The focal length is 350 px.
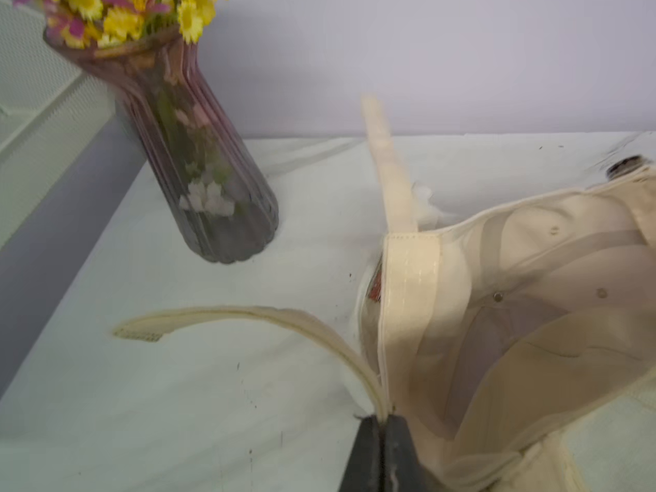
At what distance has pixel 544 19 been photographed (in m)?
0.366

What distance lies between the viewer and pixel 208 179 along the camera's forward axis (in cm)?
32.9

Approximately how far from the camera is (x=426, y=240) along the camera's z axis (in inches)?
7.63

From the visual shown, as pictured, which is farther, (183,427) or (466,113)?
(466,113)

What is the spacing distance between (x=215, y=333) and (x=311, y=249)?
0.392 feet

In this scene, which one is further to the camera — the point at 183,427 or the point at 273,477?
the point at 183,427

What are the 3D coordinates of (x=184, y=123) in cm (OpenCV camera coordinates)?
(-10.8, -8.9, 29.2)

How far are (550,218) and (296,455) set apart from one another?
0.249m

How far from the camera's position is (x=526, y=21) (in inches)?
14.60

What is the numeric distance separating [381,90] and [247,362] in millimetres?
358

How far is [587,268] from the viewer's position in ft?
0.739

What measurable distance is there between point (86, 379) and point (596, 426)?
16.52 inches

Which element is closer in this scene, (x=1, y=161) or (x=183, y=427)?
(x=1, y=161)

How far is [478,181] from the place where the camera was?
40.9 centimetres

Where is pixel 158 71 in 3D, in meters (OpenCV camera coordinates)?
(-0.111, -0.110, 0.254)

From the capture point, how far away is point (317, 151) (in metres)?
0.490

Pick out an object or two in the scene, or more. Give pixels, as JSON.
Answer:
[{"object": "beige fabric strap", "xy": [245, 314]}]

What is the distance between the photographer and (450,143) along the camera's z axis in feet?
1.504
